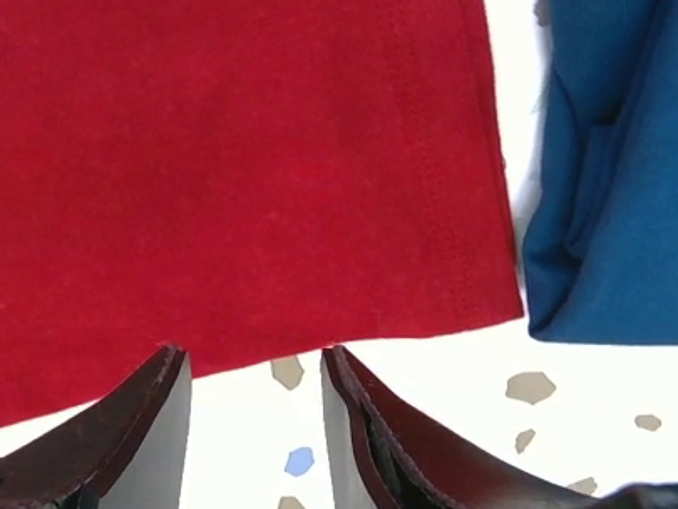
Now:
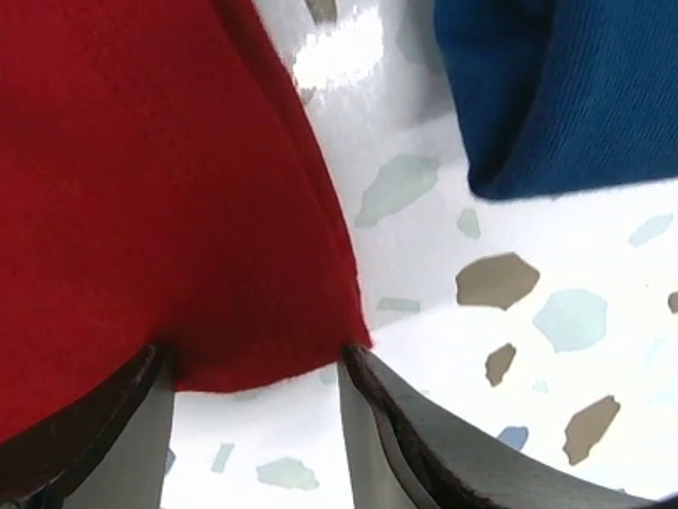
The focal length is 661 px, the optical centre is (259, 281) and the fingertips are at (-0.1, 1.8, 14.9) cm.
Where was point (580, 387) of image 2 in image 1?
[572, 465]
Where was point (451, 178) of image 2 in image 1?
[519, 326]
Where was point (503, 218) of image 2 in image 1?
[542, 352]
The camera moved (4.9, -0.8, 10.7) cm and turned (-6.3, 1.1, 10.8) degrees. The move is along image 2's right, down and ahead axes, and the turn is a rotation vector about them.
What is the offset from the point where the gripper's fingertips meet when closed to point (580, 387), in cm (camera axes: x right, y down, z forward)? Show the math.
Same point in image 1: (572, 465)
Lens distortion: small
With the camera's turn undone = (572, 465) rotated by (6.3, -1.1, -10.8) degrees = (572, 329)
Shift in y = 329 - 387 = -58 px
Pixels from centre = 329 - 281 = 48 px
Depth = (focal length * move down - pixels from centre * move ahead) / shift = (661 * (-0.8) - 48 * 10.7) / (-58) = (-528.8 - 513.6) / (-58) = -1042.4 / (-58) = 18.0 cm
Right of the camera = (x - centre x) * depth / focal length = (580 - 259) * 18.0 / 661 = 8.7 cm
Down from the camera = (y - centre y) * depth / focal length = (387 - 281) * 18.0 / 661 = 2.9 cm
Offset = (right, down, depth) - fingertips = (8.7, 2.9, 18.0) - (-0.1, 1.8, 14.9) = (8.8, 1.1, 3.1) cm
Between the fingers? no
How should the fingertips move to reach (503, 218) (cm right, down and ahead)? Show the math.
Same point in image 1: (542, 352)
Lens distortion: small
With the camera's turn undone = (542, 352) rotated by (6.3, -1.1, -10.8) degrees = (528, 227)
Shift in x = 528 - 503 = 25 px
Pixels from centre = 528 - 259 = 269 px
Depth = (focal length * move right - pixels from centre * move ahead) / shift = (661 * 4.9 - 269 * 10.7) / 25 = (3238.9 - 2878.3) / 25 = 360.6 / 25 = 14.4 cm
Right of the camera = (x - centre x) * depth / focal length = (503 - 259) * 14.4 / 661 = 5.3 cm
Down from the camera = (y - centre y) * depth / focal length = (218 - 281) * 14.4 / 661 = -1.4 cm
Offset = (right, down, depth) - fingertips = (5.3, -1.4, 14.4) - (-0.1, 1.8, 14.9) = (5.4, -3.2, -0.5) cm
Between the fingers? no
